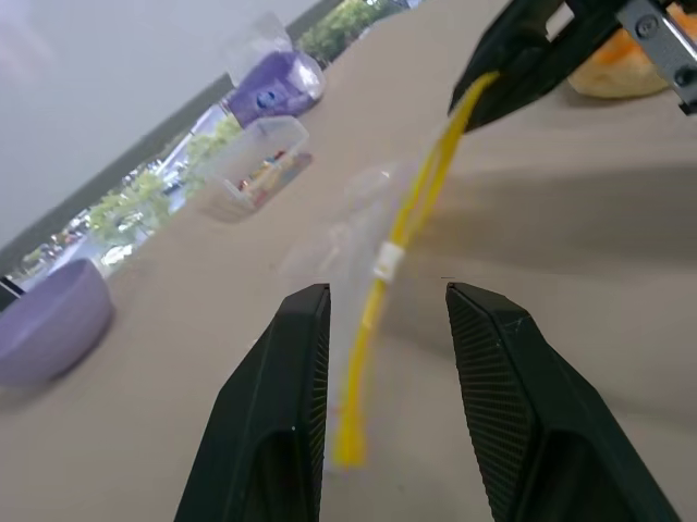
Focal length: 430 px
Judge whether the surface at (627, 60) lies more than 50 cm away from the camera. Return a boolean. False
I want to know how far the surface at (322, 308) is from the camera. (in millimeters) The depth is 83 mm.
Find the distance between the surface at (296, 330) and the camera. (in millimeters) Approximately 74 mm.
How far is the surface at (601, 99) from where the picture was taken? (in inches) 9.5 in or so.
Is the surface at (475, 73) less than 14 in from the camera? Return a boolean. True
